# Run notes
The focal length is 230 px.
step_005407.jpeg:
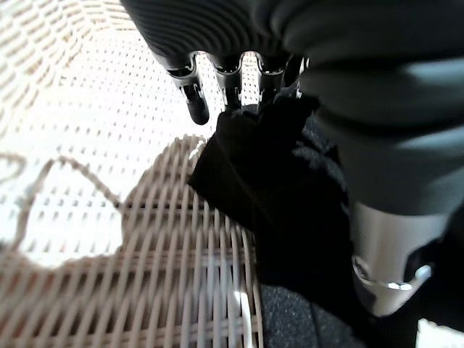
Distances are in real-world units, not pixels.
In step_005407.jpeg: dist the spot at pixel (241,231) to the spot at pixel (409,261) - 4.4in
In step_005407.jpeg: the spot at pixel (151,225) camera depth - 6.4in
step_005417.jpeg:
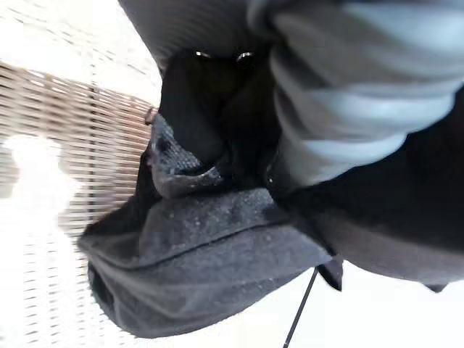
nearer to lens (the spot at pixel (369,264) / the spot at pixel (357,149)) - the spot at pixel (357,149)
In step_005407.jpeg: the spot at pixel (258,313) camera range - 5.2in
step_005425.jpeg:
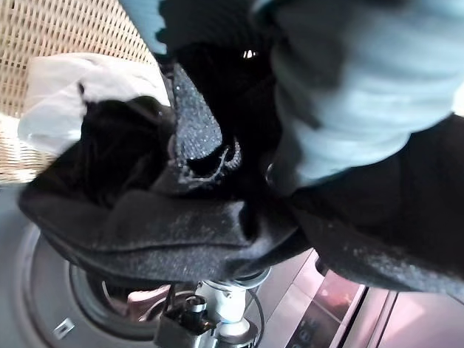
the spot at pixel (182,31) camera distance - 3.0in
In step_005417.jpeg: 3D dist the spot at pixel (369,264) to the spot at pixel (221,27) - 4.2in
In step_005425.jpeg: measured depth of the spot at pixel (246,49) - 3.2in
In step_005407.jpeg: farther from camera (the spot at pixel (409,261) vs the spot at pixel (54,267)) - the spot at pixel (54,267)
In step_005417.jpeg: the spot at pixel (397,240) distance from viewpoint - 3.5in
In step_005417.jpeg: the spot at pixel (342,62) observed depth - 2.1in
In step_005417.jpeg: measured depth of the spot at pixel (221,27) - 3.1in
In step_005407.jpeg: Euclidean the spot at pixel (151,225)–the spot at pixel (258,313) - 3.6in
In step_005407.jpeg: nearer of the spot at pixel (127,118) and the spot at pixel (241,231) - the spot at pixel (241,231)
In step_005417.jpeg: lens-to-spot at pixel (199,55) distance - 3.8in
